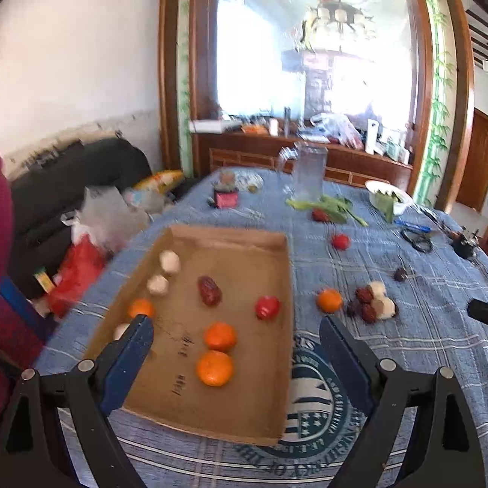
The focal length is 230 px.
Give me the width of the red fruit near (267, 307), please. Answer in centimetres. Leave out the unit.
3.0
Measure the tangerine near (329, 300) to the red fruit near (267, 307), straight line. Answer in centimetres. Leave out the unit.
8.3
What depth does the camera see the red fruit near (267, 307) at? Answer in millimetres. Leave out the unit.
264
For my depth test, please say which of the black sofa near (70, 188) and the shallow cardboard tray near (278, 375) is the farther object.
black sofa
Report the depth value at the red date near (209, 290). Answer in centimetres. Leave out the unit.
28.4
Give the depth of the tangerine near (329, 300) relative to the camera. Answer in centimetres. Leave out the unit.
27.4
